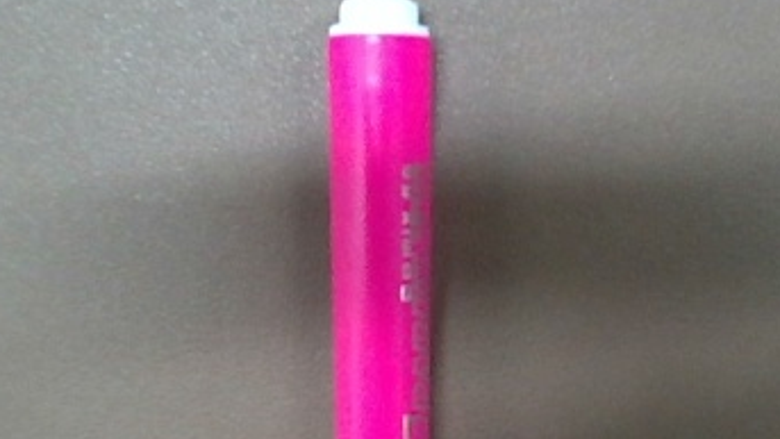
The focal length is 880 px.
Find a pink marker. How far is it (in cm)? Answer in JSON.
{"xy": [380, 55], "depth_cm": 12.4}
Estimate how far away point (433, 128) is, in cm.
13.7
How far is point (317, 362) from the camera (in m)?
0.14
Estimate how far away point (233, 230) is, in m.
0.14
